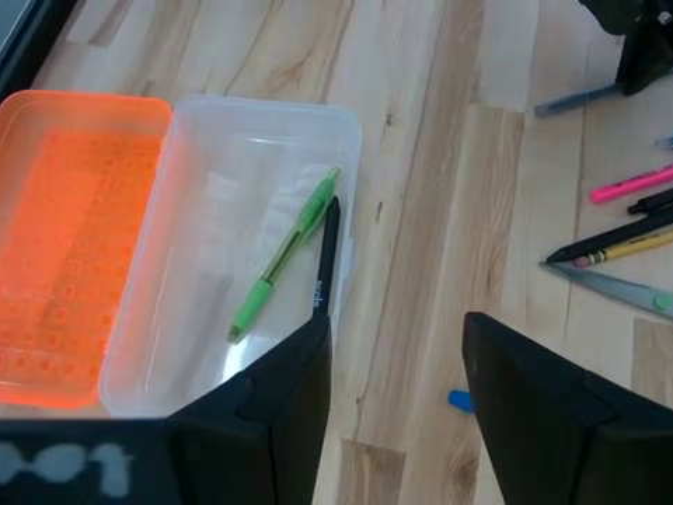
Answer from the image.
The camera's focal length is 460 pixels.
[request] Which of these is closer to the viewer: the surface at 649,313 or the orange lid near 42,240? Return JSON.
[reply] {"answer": "surface at 649,313"}
